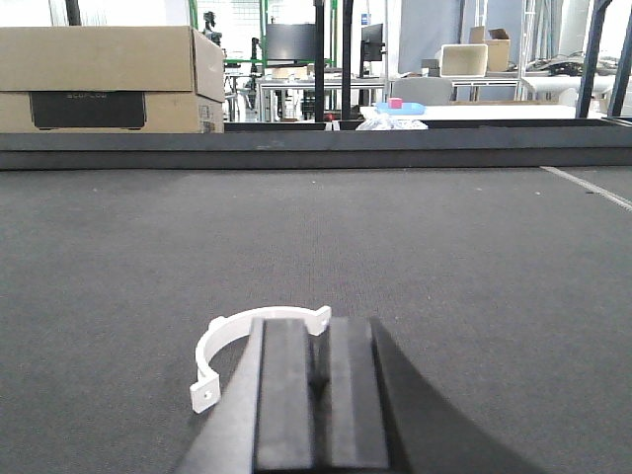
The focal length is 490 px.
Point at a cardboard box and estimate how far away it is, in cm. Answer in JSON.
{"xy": [150, 79], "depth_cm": 100.5}
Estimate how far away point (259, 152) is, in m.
1.023
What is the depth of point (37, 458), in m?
0.305
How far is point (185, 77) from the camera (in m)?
1.003
